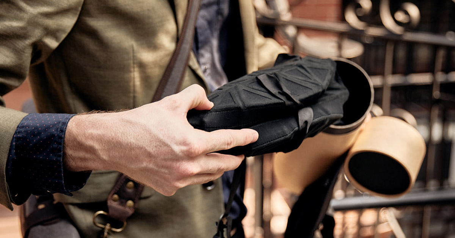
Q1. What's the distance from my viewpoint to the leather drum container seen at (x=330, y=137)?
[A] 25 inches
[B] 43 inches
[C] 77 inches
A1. A

